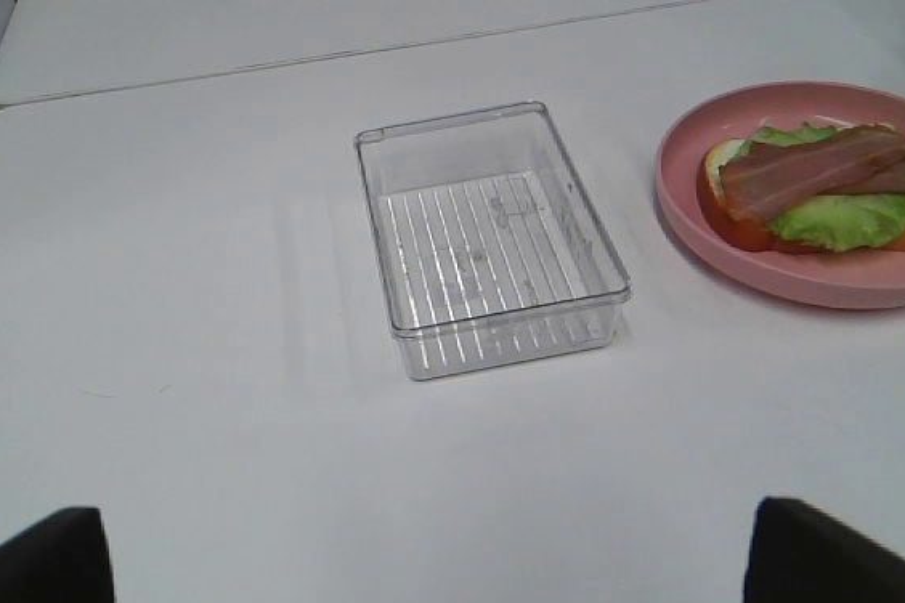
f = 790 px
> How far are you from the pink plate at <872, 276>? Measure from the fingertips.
0.45 meters
